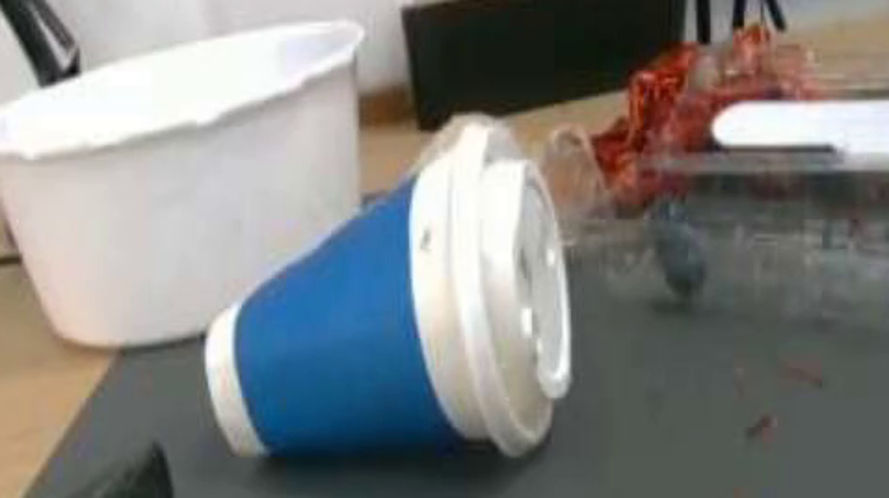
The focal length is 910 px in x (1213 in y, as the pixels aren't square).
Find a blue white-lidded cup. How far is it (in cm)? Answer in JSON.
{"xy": [419, 331], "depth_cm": 28.6}
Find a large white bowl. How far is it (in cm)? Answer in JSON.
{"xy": [159, 179], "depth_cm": 42.9}
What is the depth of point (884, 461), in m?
0.29
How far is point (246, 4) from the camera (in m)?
0.79
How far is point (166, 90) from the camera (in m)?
0.61
